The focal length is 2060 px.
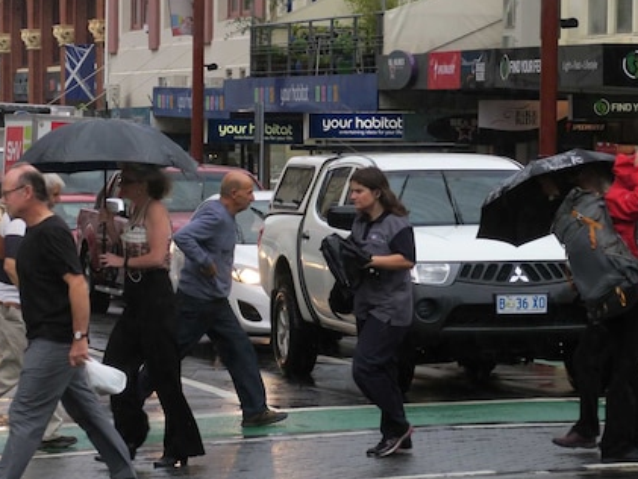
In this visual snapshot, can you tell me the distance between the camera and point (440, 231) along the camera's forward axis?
635 inches

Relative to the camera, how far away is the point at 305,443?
13.2 meters

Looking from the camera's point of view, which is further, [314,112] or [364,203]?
[314,112]

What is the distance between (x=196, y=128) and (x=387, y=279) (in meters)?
22.9

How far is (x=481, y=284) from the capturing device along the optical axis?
15.3 meters

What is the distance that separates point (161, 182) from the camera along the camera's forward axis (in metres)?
12.0

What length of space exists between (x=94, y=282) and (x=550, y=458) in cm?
1274

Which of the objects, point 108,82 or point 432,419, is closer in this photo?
point 432,419

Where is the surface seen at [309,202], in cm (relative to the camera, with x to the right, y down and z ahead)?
(-8, -32, 1765)

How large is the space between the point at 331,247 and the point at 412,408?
10.3 feet

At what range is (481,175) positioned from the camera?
17098 mm

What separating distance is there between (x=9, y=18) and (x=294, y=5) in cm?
2762

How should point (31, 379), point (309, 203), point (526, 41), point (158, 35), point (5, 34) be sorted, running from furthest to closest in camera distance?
point (5, 34) > point (158, 35) > point (526, 41) > point (309, 203) > point (31, 379)

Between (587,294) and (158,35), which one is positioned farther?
(158,35)

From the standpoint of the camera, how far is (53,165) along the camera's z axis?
17.3 m

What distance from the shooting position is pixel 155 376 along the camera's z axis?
1196cm

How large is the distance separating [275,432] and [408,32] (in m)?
23.3

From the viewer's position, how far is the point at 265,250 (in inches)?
728

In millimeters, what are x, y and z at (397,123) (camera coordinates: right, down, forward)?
(1253, -1844, 32865)

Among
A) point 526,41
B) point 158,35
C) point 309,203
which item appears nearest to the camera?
point 309,203

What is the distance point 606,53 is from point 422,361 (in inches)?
434

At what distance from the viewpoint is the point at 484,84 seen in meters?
30.3

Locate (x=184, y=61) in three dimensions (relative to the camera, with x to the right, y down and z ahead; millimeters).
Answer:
(-3440, -4541, 52594)
